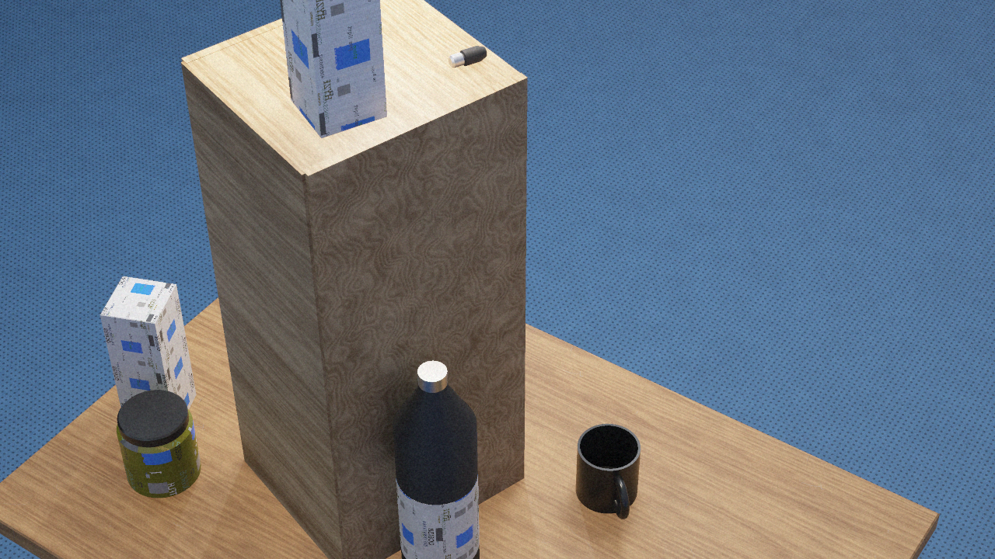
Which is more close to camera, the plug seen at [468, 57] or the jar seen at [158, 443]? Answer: plug
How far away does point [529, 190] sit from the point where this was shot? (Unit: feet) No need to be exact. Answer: 11
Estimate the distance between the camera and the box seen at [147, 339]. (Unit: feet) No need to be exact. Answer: 6
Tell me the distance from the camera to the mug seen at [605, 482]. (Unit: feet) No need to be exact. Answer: 6
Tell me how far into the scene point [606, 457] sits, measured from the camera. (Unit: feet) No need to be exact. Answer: 7
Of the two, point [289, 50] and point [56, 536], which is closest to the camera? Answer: point [289, 50]
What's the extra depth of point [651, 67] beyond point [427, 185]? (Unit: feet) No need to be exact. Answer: 7
